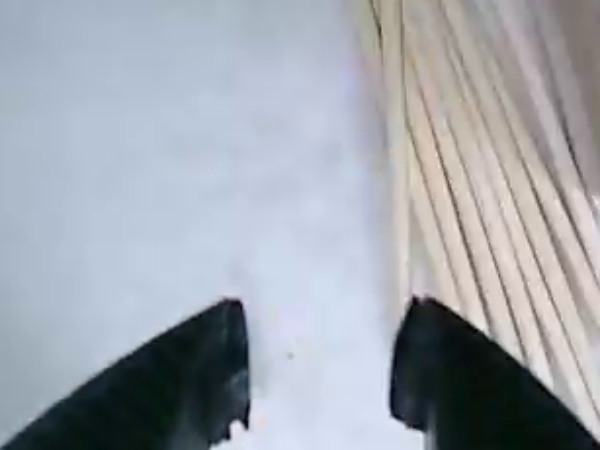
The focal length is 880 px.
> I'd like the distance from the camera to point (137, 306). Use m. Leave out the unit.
0.240
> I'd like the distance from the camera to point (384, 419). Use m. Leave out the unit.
0.254
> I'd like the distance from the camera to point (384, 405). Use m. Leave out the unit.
0.253
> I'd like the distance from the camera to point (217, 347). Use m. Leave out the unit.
0.130
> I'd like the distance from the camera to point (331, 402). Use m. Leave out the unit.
0.251
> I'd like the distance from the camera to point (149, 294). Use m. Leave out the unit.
0.239
